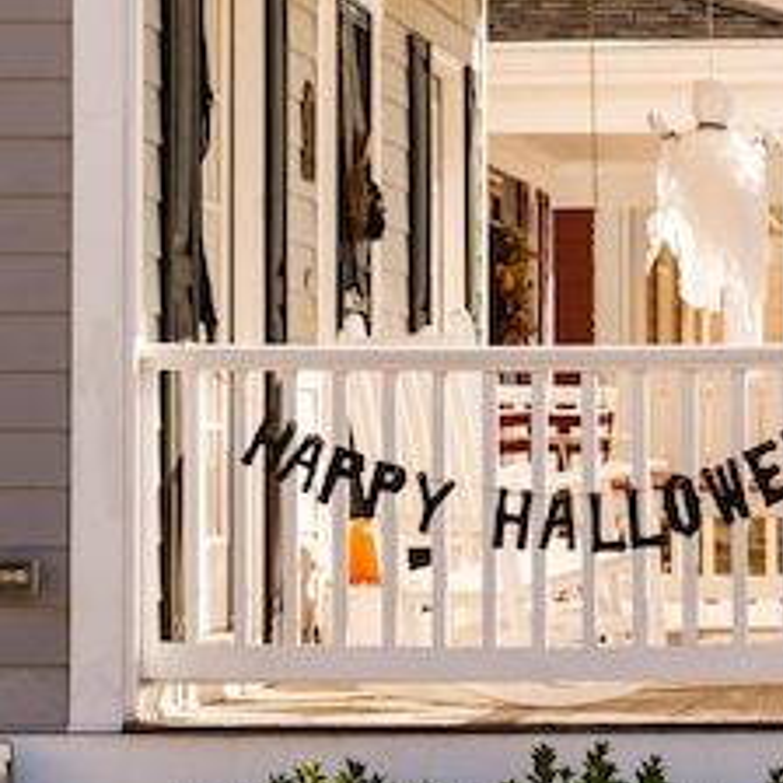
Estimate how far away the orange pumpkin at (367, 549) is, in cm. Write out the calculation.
Endpoints: (362, 519), (362, 587)
Real span ≈ 23.5 cm
Span in pixels = 587 − 519 = 68 px
Focal length ≈ 4130 px
Distance = focal length × real span / span in pixels = 4130 × 23.5 / 68 = 1427.3 cm
